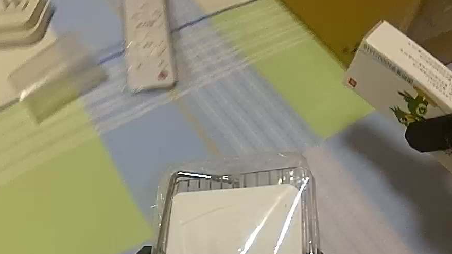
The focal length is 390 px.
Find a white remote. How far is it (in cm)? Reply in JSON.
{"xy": [150, 67], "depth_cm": 31.2}
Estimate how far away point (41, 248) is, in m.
0.24
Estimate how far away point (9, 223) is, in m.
0.24
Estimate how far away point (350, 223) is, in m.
0.26
